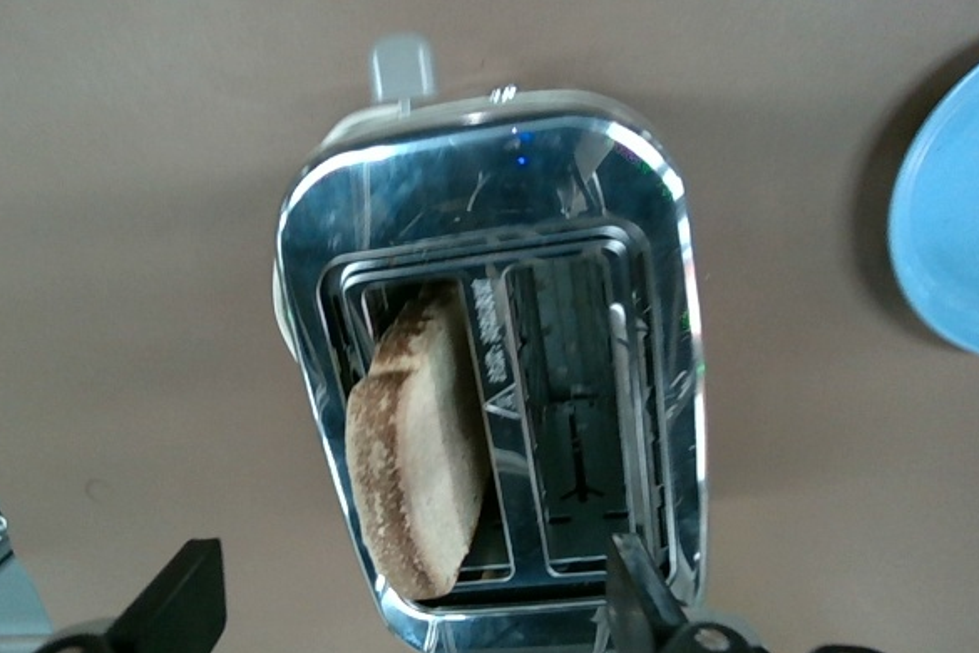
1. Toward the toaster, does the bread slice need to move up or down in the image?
Up
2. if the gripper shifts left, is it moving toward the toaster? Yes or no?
No
